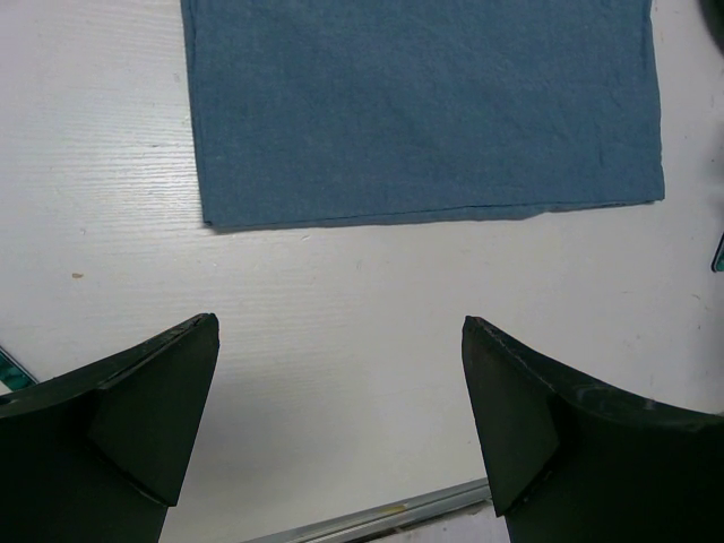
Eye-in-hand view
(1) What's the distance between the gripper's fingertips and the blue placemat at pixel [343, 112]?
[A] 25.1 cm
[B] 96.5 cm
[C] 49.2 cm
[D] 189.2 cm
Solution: [A]
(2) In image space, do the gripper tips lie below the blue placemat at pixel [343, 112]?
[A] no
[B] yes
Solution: [B]
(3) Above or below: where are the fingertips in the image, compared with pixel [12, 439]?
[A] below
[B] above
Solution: [B]
